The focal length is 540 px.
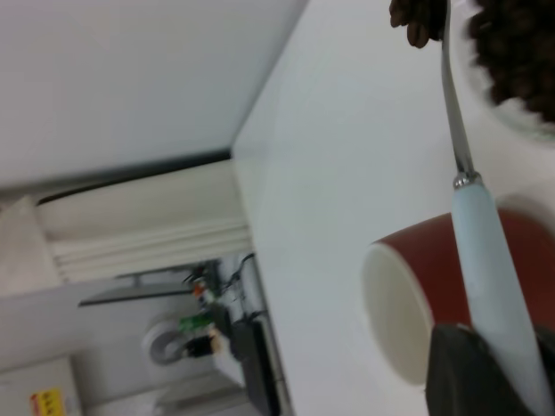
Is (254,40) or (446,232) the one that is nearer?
(446,232)

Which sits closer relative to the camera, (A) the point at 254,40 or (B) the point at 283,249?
(A) the point at 254,40

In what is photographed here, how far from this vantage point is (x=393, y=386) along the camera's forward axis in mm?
516

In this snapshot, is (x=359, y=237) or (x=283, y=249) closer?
(x=359, y=237)

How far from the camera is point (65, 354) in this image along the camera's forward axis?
2731 millimetres

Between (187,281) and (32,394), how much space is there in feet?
3.794

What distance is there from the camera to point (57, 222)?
0.892 metres

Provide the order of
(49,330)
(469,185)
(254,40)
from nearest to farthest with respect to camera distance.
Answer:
1. (469,185)
2. (254,40)
3. (49,330)

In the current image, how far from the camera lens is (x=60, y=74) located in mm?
580

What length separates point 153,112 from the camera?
0.725 meters

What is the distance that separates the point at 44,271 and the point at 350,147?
2.049 feet

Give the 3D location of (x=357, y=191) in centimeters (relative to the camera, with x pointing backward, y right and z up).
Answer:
(-49.8, 7.4, 1.6)

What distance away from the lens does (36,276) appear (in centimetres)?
89.8

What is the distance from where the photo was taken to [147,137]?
81.3 centimetres

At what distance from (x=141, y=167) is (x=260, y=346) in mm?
610

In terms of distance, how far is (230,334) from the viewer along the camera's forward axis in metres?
1.777

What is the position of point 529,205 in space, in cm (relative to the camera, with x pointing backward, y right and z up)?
(-29.7, 13.7, 0.1)

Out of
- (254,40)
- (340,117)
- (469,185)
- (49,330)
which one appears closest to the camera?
(469,185)

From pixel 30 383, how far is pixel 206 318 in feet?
3.349

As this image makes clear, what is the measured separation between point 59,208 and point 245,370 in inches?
32.65

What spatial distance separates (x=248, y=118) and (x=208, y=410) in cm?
235.7

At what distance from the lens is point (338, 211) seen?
55.0 cm

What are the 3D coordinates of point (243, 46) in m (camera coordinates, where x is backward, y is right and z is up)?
(-0.603, -0.037, 0.178)
